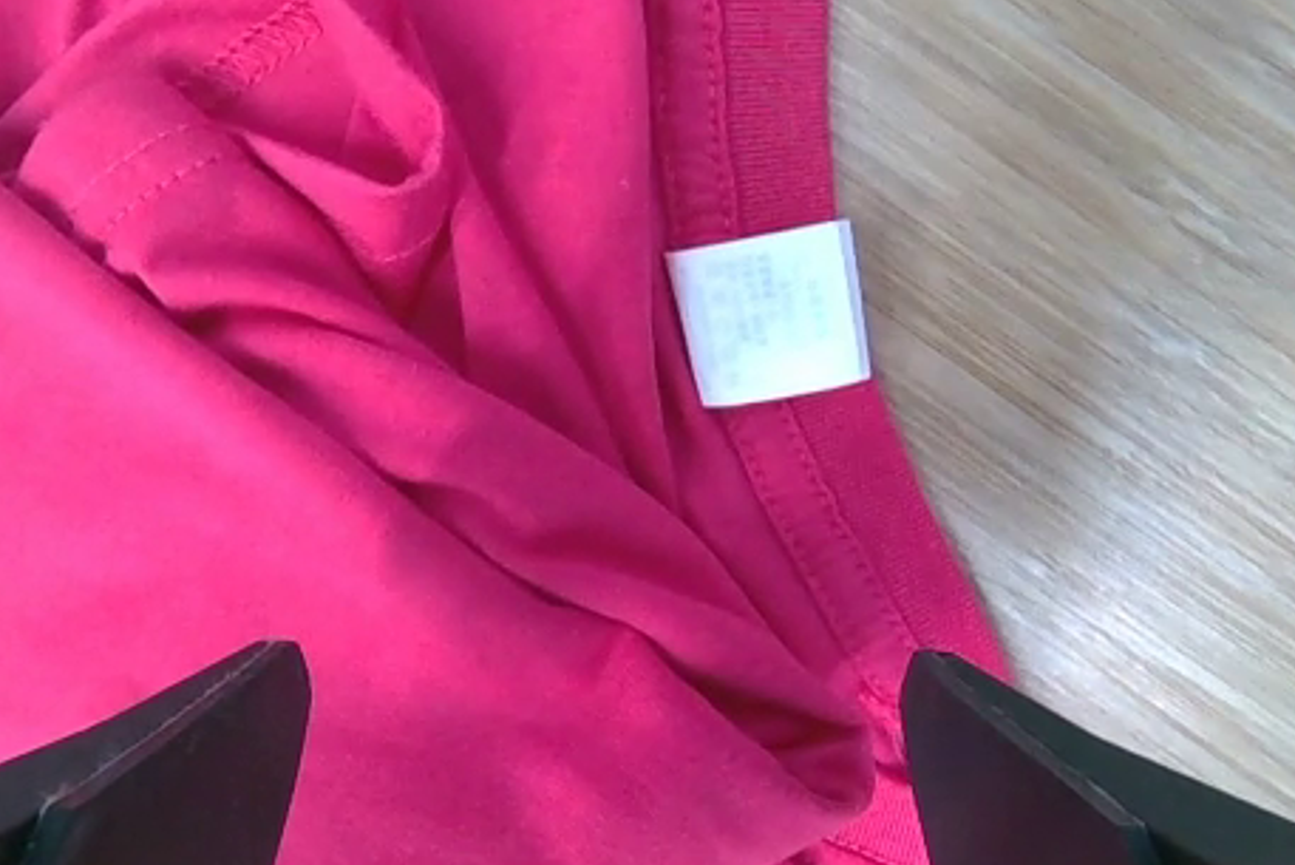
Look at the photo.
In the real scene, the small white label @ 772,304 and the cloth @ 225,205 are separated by 8 cm, point to point.
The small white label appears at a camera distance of 17 cm.
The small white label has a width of 3 cm.
